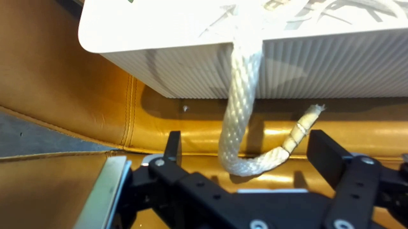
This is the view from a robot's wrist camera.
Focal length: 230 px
Q1. The outer ribbed wall located at (191,76) is how far from the camera? Give it in meters.
A1. 0.251 m.

Q2. does point (393,36) sit closer to the lens than point (199,160) does
True or false?
A2. True.

Q3. How far away from the viewer does point (333,106) sit? Give it in meters.
A3. 0.288 m.

Q4. Point (114,13): less than 0.5 m from camera? True or false?
A4. True.

Q5. What's the z-distance of point (122,30) from the camera? Give it in meters.
A5. 0.245 m.

Q6. What distance is point (111,88) from the camera at? Give it in meters.
A6. 0.316 m.

Q7. I need to know: is point (344,173) over 0.039 m from the camera? True or false?
A7. True.

